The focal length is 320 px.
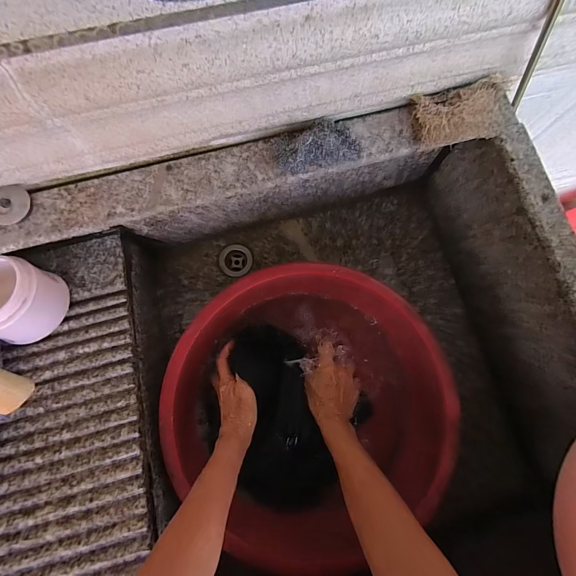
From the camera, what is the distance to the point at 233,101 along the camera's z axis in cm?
32.8

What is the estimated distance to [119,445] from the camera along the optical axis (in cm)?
38.2

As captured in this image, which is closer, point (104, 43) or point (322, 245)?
point (104, 43)

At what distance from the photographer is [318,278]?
1.542 ft

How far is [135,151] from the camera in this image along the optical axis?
35.1 centimetres

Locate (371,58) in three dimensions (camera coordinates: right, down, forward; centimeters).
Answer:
(8.1, -22.3, 31.0)

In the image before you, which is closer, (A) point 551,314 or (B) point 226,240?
(A) point 551,314

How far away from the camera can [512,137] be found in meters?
0.39

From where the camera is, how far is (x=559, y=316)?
386mm

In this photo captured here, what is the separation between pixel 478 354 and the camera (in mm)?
539

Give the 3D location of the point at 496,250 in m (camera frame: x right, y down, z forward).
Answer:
(0.302, -0.055, 0.462)

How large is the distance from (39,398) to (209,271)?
294 mm

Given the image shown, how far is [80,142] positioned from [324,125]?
10.26 inches

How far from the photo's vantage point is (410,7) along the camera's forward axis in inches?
10.68

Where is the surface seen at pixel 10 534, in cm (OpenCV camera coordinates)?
(-30.5, 27.2, 35.2)

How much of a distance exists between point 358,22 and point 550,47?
0.855 feet

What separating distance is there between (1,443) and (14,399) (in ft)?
0.94

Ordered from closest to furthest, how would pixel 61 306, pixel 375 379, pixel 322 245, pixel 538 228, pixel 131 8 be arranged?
pixel 131 8, pixel 538 228, pixel 61 306, pixel 375 379, pixel 322 245

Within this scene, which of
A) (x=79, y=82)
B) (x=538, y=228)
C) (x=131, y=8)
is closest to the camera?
(x=131, y=8)

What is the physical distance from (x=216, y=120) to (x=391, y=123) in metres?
0.21

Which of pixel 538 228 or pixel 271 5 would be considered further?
pixel 538 228

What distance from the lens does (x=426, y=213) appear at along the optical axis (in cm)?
59.9

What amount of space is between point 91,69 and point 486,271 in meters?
0.54
